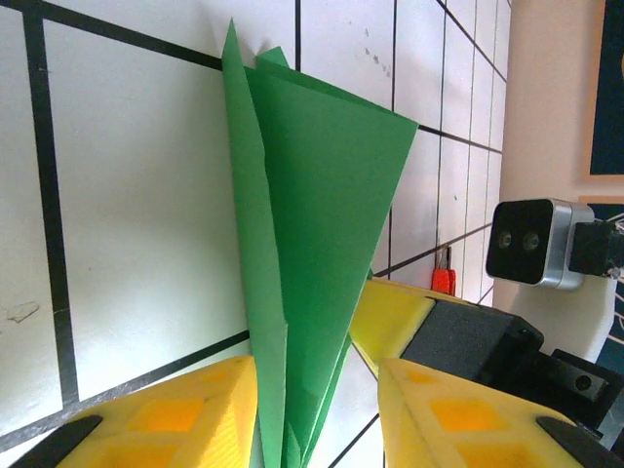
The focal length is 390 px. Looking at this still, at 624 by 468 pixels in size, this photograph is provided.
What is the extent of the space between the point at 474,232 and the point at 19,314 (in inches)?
17.94

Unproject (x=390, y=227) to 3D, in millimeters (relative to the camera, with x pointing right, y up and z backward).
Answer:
(54, 6, -259)

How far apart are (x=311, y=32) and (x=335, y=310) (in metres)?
0.13

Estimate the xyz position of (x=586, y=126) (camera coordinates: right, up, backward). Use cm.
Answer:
(40.0, 15.9, -55.3)

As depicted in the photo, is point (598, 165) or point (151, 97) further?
point (598, 165)

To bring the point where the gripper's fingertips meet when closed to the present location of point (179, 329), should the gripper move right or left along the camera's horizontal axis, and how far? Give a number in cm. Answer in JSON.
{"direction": "left", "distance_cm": 4.5}

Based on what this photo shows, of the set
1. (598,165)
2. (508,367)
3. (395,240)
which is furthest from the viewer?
(598,165)

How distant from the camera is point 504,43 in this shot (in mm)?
523

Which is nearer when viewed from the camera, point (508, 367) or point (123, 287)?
point (123, 287)

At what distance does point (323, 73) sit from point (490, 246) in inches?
4.91

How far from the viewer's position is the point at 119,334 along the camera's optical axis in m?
0.11

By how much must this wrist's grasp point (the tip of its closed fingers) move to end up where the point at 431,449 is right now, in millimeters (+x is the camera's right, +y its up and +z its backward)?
(16, 3, 37)

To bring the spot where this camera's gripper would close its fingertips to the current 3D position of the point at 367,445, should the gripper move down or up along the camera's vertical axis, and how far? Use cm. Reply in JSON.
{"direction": "down", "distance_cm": 10.6}

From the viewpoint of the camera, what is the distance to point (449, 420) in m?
0.07

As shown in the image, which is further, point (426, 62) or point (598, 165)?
point (598, 165)

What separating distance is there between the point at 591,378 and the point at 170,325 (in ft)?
0.50

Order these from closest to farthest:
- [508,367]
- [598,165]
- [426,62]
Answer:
[508,367]
[426,62]
[598,165]

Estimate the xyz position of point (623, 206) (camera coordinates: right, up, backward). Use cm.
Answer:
(44.1, 4.2, -53.7)

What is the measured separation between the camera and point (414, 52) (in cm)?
27.1

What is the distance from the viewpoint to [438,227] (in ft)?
1.13

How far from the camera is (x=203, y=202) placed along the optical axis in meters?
0.13

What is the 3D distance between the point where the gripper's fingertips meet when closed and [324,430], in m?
0.14

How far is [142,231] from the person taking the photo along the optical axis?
11.4 cm

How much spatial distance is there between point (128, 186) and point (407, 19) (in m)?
0.23

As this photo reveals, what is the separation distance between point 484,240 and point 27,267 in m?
0.52

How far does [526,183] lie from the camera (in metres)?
0.60

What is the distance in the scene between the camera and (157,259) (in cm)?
11.8
